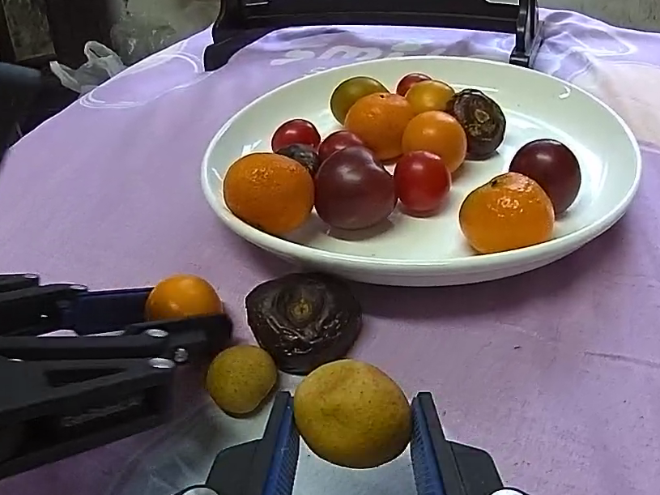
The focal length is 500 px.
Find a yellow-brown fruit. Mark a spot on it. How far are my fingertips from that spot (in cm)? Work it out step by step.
Where the fingertips would meet: at (358, 419), depth ≈ 12.9 cm
Yellow-brown fruit: at (351, 412), depth ≈ 10.5 cm
Ahead = object depth − fingertip depth = 10.5 − 12.9 = -2.4 cm
Right of the fingertips ≈ -0.2 cm
Down from the fingertips ≈ -0.8 cm
Distance = √(ahead² + right² + down²) = √((-2.4)² + (-0.2)² + (-0.8)²) = 2.5 cm
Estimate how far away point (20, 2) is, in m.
1.210
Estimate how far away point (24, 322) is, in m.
0.170
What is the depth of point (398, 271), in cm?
19.0
